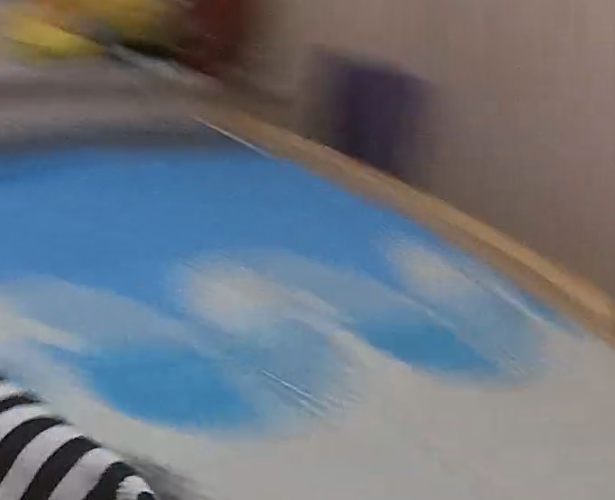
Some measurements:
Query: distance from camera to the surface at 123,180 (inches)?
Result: 43.5 in
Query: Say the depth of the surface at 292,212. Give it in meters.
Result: 1.065 m
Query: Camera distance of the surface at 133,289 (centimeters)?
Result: 71.8 cm
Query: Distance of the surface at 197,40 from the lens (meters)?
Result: 1.643 m
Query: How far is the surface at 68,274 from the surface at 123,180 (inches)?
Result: 15.8 in
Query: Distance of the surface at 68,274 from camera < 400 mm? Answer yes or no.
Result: no
